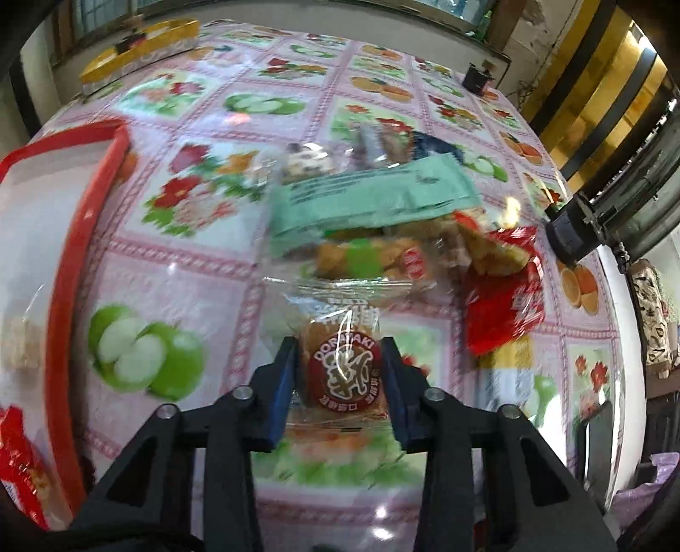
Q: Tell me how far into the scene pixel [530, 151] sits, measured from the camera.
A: 12.2in.
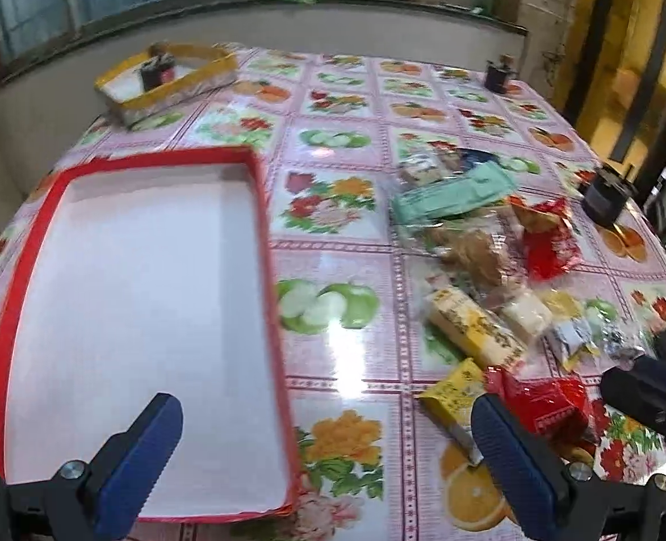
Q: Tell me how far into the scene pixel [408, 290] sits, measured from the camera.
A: 10.4in.
